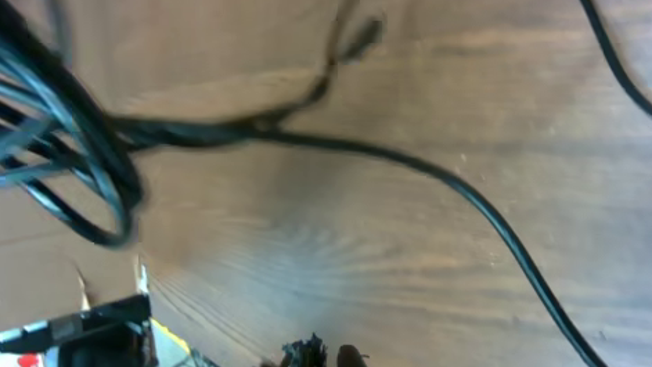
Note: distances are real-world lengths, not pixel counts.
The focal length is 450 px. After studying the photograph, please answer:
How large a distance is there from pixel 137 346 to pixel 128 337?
11.1 centimetres

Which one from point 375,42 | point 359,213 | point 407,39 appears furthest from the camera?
point 359,213

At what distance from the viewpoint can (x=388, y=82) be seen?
1.191 ft

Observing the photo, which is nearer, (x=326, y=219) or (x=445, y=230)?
(x=445, y=230)

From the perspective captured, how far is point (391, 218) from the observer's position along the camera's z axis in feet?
1.255

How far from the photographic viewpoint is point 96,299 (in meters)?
0.832

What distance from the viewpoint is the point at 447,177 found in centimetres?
33.5

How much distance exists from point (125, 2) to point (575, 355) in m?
0.767

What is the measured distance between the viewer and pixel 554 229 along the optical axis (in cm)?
28.2

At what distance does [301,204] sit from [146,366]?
373.4 centimetres

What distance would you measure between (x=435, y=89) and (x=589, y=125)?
0.109m

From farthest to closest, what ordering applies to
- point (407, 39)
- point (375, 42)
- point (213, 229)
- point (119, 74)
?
point (119, 74) > point (213, 229) > point (375, 42) > point (407, 39)

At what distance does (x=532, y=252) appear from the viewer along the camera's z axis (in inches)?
11.61

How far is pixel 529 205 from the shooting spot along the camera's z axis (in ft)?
0.958

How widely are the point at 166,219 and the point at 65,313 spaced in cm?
26.7

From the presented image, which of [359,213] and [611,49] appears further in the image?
[359,213]

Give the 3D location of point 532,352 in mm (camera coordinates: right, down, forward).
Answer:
(144, 118, 305)

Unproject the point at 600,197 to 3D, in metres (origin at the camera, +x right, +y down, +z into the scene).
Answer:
(0.161, 0.008, 0.260)

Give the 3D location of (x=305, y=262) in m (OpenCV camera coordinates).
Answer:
(-0.022, 0.085, 0.483)

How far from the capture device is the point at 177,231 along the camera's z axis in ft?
2.381

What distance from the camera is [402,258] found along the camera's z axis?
1.247 ft

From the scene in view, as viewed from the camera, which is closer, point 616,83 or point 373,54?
point 616,83

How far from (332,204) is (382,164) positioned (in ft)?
0.255
